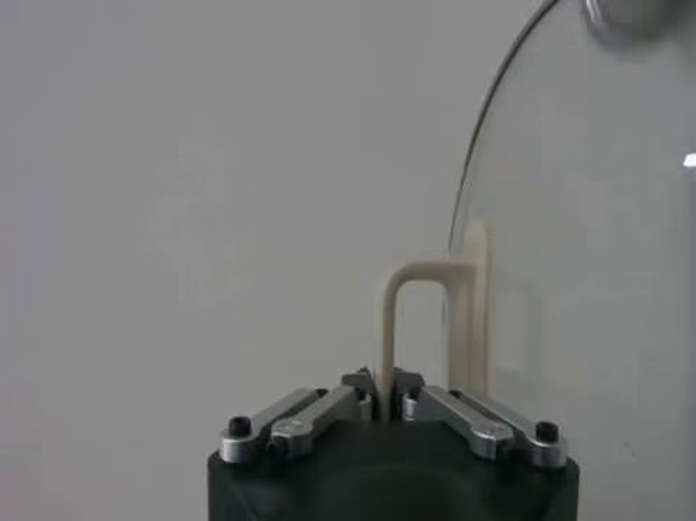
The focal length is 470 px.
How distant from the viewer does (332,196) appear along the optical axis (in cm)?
57.0

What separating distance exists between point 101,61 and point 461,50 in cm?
45.3

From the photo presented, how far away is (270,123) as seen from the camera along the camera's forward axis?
1.893 feet

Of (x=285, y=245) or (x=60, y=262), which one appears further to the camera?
(x=60, y=262)

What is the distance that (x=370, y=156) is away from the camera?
564mm

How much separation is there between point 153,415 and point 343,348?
0.262 meters

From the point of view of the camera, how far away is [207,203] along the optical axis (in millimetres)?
588

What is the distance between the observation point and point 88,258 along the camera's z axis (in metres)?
0.607

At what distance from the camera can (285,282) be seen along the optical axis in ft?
1.895

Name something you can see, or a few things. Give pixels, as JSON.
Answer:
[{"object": "lid", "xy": [614, 285]}]

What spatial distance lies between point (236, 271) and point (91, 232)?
198 millimetres

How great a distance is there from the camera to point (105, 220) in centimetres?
60.3

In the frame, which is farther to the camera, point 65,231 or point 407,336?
point 65,231

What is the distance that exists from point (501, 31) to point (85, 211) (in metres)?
0.562

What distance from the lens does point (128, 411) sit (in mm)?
605

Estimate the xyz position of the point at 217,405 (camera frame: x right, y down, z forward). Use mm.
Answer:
(-165, 184, 594)

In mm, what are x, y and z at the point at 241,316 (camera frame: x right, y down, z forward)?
(-132, 70, 585)
